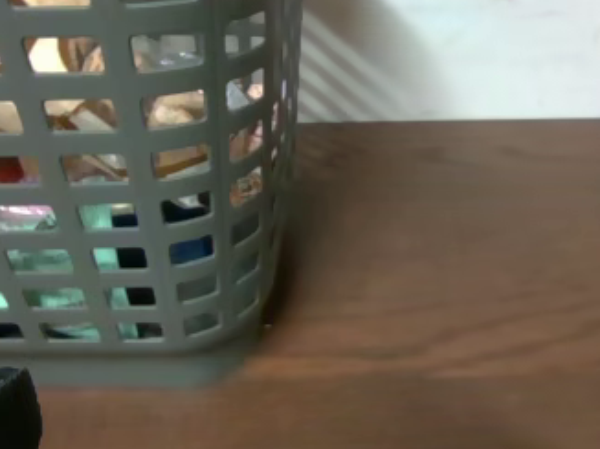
The depth of the spot at (589, 8) is 54.7 cm.
Along the camera's viewing axis, the spot at (389, 103) is 61.5 cm out.
The camera is separated from the spot at (48, 145) by 23.2 cm.
